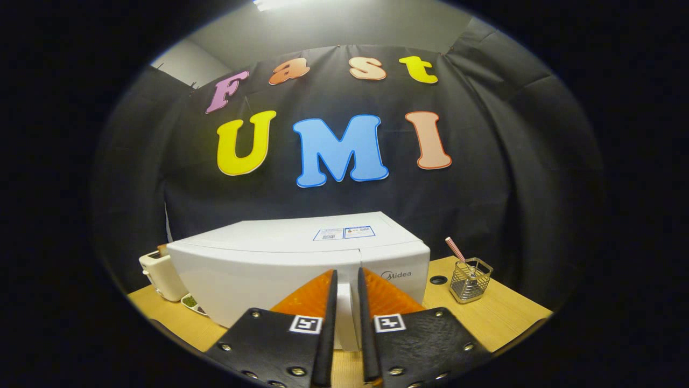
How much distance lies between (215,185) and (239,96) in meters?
0.54

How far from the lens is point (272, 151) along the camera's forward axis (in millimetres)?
619

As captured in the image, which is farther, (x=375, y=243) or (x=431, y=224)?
(x=431, y=224)

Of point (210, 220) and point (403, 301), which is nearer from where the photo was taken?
point (403, 301)

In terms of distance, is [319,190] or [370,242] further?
[319,190]

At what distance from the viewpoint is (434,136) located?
61.5 cm

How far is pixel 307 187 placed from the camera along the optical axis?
0.62 meters

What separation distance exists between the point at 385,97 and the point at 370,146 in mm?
284

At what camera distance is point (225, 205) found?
2.021ft

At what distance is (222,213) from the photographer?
61.6cm

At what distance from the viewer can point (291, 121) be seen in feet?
2.03

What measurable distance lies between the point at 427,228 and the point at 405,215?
10.9 cm

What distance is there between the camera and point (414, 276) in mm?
160

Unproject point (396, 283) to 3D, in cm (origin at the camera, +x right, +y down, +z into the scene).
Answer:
(4.9, 9.7, 15.9)

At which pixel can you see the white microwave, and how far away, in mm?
(280,264), 151 mm

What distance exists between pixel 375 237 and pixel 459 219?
1.834 feet

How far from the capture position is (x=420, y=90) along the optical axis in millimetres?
623

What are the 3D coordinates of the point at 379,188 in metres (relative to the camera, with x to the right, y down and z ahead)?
(0.109, -0.049, 0.620)

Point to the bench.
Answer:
[500, 317]
